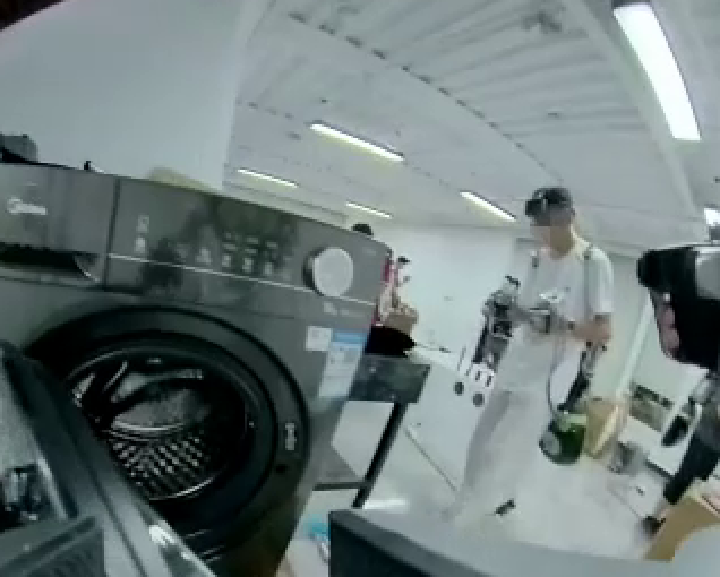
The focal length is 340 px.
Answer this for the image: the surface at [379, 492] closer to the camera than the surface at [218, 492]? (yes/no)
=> no
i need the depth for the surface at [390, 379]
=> 44.0 inches
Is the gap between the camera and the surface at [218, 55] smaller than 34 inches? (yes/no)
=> no
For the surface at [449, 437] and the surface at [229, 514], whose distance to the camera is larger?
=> the surface at [449, 437]
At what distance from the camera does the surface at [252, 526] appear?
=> 19.8 inches
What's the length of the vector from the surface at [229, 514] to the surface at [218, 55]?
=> 85.6 inches
